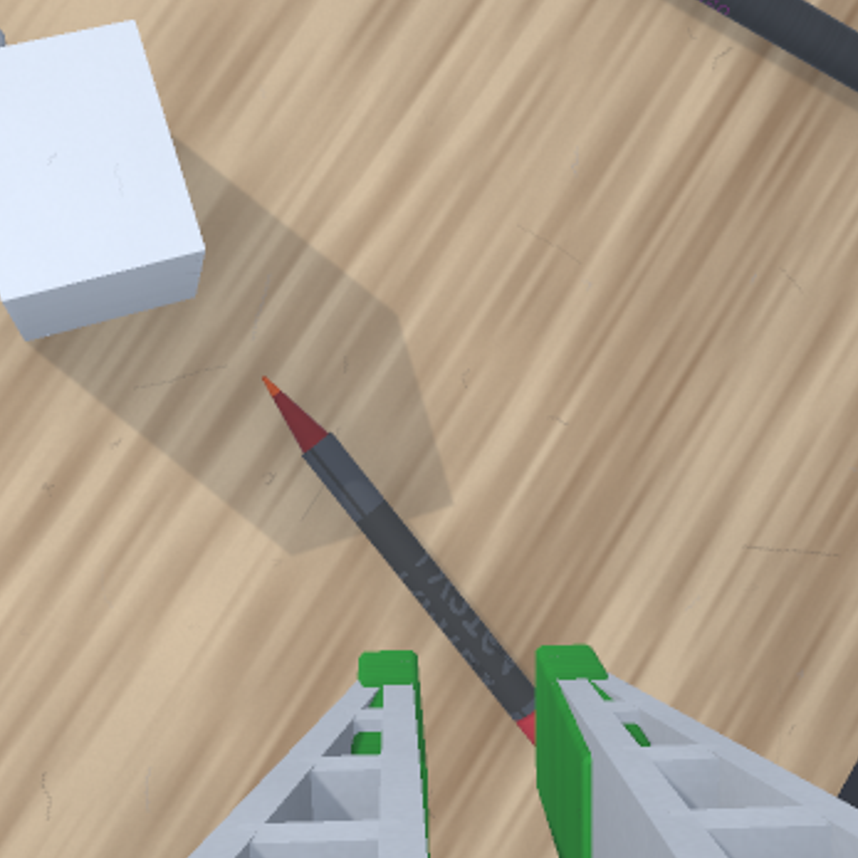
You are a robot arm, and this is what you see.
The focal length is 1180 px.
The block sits 101 millimeters from the gripper's fingertips.
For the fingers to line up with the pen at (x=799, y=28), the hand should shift 70 millimeters right.
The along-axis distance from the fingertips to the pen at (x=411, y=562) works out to 66 millimeters.
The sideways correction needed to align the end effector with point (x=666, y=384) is 44 millimeters right.
